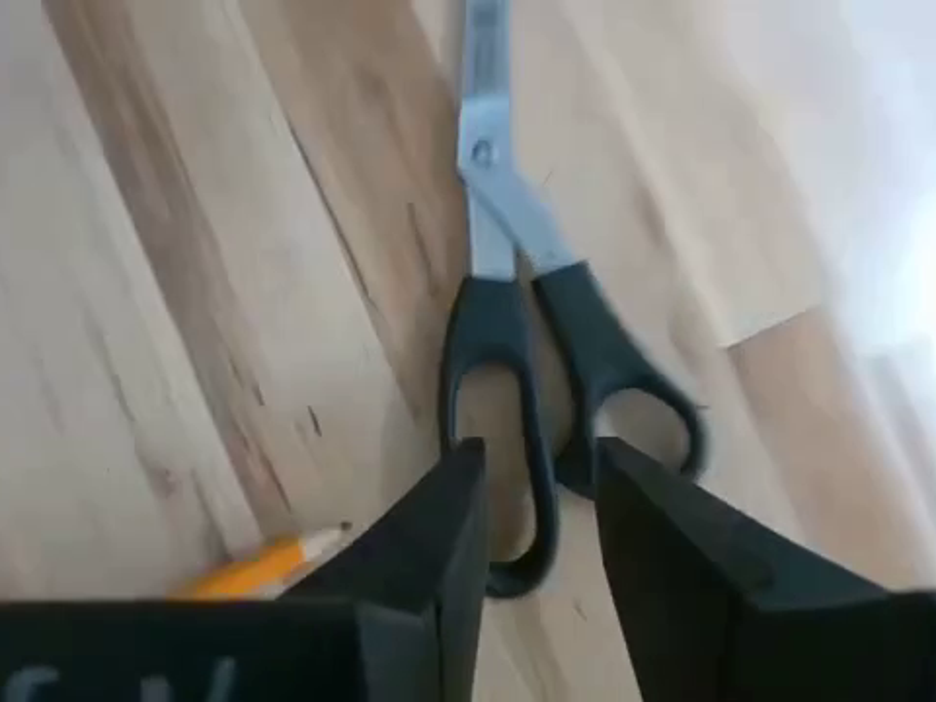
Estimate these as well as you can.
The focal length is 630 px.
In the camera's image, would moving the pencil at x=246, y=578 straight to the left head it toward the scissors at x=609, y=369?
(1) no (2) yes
1

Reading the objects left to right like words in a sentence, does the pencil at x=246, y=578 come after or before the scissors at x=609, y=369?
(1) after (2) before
2

